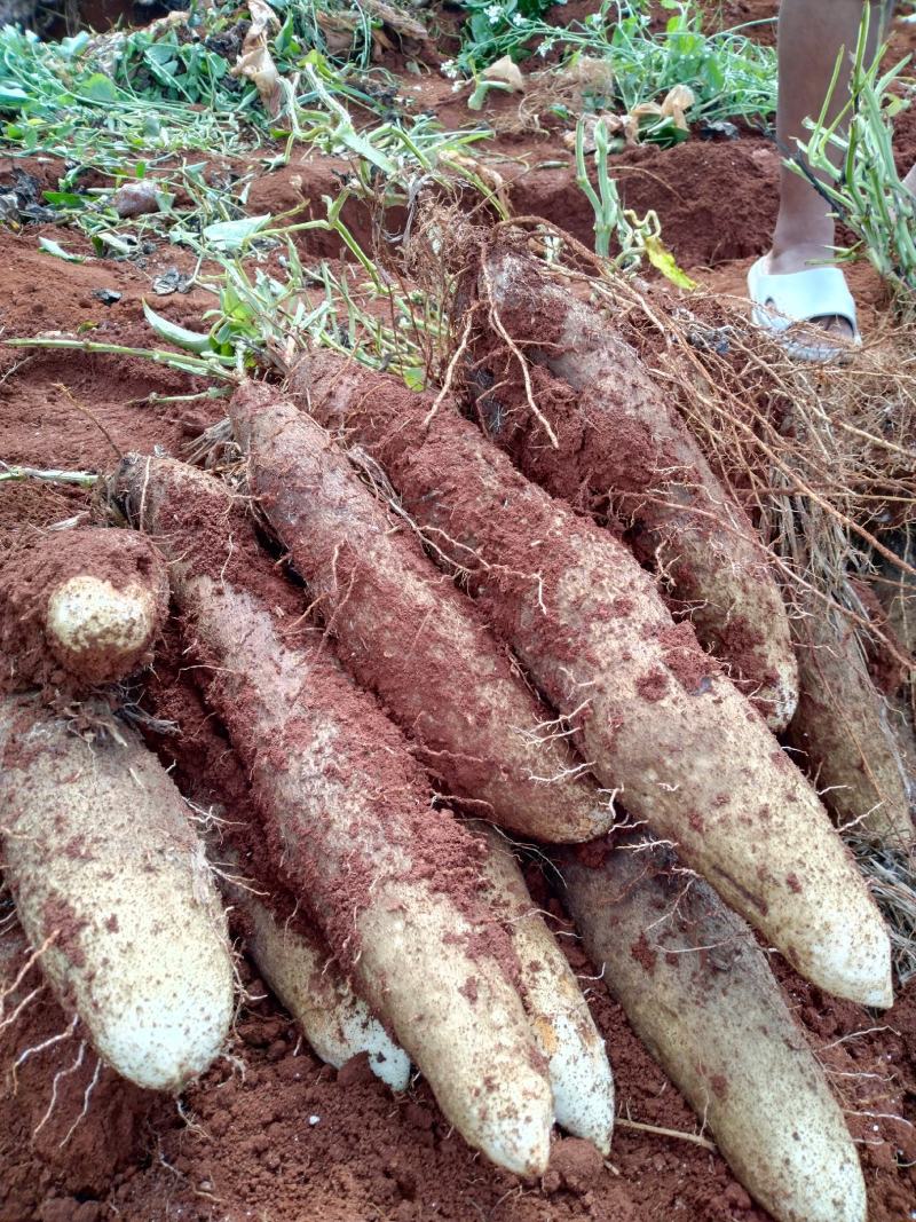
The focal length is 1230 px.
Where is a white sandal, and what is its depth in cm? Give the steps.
Location: (803, 308)
Edges: (748, 274), (859, 344)
Size in the image = sqrt((859 - 748)^2 + (344 - 274)^2) = 131 px
Actual size ≈ 14.0 cm
Depth = focal length * actual size / size in the image = 1230 * 14.0 / 131 = 131.5 cm
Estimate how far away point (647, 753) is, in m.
0.877
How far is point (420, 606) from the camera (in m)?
0.955
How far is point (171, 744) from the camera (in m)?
0.988
